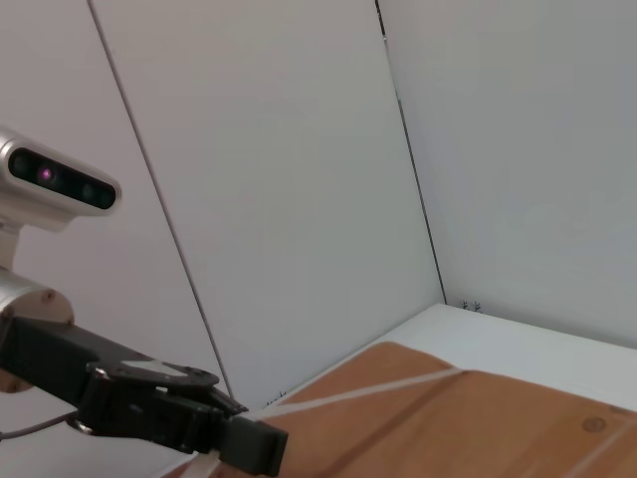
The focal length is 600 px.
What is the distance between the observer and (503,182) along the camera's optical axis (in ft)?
2.861

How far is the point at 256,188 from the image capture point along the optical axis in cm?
83.2

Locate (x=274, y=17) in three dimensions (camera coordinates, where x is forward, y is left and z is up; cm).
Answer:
(82.3, 6.9, 30.3)

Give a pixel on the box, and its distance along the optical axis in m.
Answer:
(477,417), 0.694 m

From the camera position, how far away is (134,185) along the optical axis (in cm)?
73.8

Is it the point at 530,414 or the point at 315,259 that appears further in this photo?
the point at 315,259

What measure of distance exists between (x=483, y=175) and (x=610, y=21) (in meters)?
0.280

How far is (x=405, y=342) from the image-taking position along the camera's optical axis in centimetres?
96.5

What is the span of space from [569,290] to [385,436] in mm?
343

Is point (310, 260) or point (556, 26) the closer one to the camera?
point (556, 26)

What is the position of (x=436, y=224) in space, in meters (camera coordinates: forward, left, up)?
(1.020, -0.188, 0.027)

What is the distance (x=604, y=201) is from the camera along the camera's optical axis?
2.483ft

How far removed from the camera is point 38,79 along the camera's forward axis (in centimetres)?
66.6

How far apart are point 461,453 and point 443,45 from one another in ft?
1.812

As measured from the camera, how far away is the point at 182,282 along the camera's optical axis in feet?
2.577

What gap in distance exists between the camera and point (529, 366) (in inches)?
31.76

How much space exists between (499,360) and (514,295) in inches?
5.42
